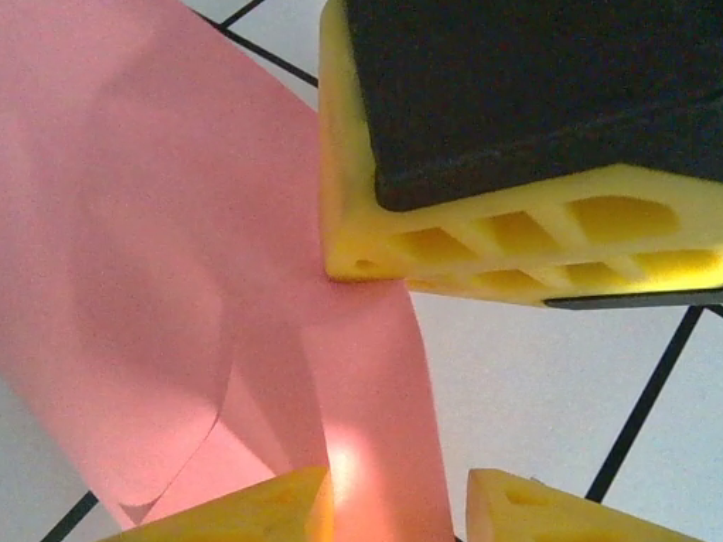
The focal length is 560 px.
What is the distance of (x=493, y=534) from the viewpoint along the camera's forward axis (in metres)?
0.072

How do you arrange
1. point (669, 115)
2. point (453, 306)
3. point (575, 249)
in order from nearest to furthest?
1. point (669, 115)
2. point (575, 249)
3. point (453, 306)

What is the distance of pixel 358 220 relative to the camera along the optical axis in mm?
65

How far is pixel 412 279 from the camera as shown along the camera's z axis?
86 millimetres

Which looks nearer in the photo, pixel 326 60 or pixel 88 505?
pixel 326 60

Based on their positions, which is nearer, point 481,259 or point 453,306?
point 481,259

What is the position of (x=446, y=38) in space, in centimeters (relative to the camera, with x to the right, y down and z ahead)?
(0.8, -2.3, 5.5)

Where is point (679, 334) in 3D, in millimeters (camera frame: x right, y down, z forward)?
(91, 18, 154)

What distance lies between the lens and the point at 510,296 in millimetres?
88

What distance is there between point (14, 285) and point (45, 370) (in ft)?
0.093

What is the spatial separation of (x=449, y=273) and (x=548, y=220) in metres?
0.024

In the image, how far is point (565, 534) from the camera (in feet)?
0.224

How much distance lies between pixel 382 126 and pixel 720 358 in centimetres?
14.0

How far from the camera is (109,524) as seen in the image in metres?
0.136

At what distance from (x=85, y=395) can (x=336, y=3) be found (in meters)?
0.124

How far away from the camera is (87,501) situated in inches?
5.46

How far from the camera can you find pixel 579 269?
76mm

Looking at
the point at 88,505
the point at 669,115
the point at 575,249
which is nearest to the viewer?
the point at 669,115

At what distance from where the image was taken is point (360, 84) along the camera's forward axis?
0.064 m

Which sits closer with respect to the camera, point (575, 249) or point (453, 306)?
point (575, 249)

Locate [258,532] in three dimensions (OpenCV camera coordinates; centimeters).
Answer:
(-1.3, 3.3, 7.0)

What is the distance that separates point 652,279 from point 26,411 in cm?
15.5
